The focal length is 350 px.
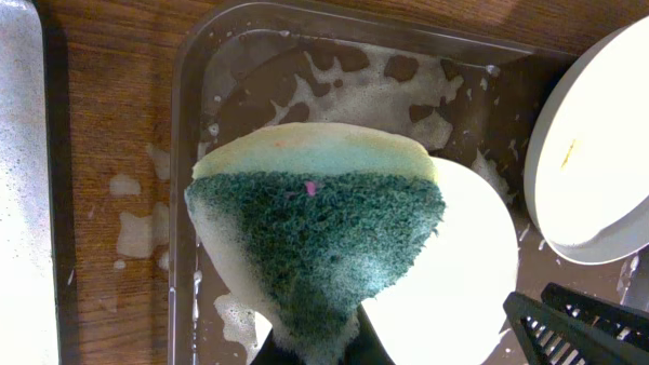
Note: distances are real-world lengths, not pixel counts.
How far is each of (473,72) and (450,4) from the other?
0.149ft

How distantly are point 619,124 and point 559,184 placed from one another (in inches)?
2.66

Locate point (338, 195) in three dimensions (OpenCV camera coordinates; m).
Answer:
(0.003, 0.003, 0.072)

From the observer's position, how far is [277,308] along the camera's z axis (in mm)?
73

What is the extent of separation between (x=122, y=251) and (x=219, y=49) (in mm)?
124

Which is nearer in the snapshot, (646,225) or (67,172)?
(67,172)

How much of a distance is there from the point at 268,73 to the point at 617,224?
1.040ft

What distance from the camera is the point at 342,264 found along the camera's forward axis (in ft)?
0.242

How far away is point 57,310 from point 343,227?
19.7cm

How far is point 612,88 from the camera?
0.822 feet

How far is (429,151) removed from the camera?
234 millimetres

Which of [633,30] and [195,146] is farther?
[633,30]

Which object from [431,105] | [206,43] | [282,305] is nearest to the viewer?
[282,305]

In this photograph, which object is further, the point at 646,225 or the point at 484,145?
the point at 646,225

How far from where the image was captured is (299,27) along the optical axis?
190mm

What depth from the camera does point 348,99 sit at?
211mm

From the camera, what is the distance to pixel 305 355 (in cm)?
6.1

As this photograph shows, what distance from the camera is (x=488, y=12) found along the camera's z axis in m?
0.228

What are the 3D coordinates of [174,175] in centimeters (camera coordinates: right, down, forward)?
(-7.7, -0.4, 18.0)

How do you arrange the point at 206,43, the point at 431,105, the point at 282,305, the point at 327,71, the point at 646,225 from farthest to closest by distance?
the point at 646,225 > the point at 431,105 > the point at 327,71 > the point at 206,43 > the point at 282,305

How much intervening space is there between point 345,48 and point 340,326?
172mm

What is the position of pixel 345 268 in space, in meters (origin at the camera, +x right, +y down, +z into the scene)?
(0.004, 0.018, 0.074)

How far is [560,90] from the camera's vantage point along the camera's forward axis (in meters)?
0.224
